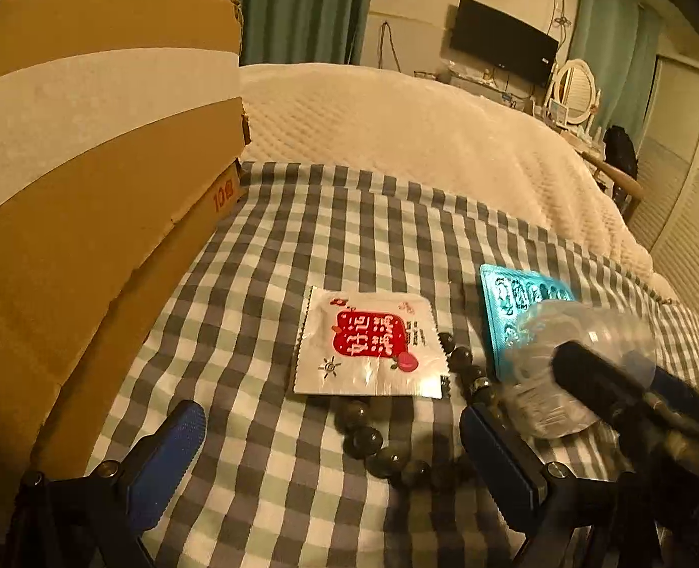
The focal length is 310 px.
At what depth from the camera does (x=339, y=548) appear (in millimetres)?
73

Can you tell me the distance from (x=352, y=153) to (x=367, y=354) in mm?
183

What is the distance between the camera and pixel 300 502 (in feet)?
0.269

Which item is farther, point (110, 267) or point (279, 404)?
point (279, 404)

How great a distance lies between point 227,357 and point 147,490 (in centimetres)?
7.0

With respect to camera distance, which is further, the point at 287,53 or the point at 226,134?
the point at 287,53

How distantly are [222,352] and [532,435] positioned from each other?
14.0 centimetres

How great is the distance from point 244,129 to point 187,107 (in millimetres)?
77

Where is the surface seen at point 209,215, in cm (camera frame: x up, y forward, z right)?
(4.0, 15.8, -7.8)

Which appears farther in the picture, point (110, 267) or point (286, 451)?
point (286, 451)

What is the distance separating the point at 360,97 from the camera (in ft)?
0.974

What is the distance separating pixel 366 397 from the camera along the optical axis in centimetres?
11.7

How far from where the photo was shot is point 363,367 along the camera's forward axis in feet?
0.381

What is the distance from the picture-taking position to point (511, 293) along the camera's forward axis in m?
0.166

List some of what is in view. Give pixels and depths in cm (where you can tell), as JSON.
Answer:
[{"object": "white-red sachet", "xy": [369, 349], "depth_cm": 12.2}, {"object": "dark bead bracelet", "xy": [395, 454]}]

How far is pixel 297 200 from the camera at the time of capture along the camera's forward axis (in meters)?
0.202

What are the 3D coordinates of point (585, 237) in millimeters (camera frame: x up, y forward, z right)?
(56, 252, 246)

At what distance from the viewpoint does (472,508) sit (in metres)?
0.088
